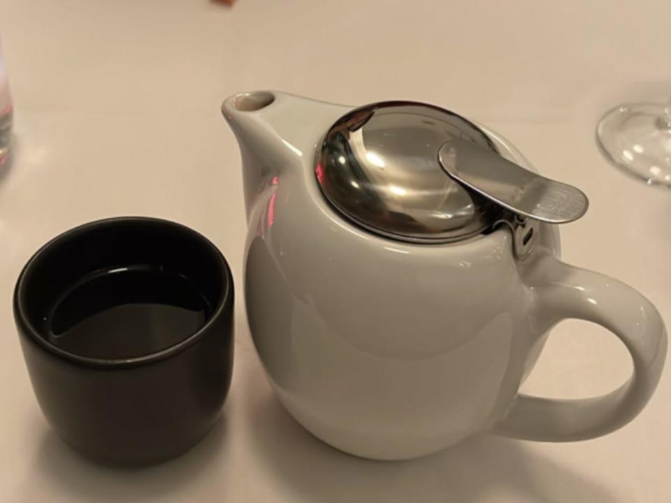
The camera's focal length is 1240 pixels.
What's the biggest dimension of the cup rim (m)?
Probably 0.079 m.
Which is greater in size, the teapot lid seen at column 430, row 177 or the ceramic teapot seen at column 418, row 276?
I think the ceramic teapot.
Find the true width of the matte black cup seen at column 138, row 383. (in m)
roughly 0.078 m
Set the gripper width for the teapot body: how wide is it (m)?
Best guess: 0.119 m.
